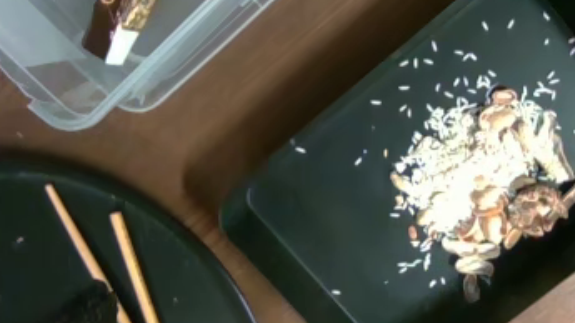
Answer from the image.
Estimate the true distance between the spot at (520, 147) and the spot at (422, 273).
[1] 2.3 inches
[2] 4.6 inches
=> 2
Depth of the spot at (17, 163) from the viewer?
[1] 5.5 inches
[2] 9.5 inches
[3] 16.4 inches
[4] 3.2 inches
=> 3
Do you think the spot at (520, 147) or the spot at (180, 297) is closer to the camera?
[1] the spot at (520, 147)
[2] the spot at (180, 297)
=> 1
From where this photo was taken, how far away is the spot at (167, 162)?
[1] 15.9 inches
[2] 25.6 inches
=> 1
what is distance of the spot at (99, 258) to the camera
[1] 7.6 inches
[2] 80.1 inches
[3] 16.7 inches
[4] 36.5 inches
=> 3
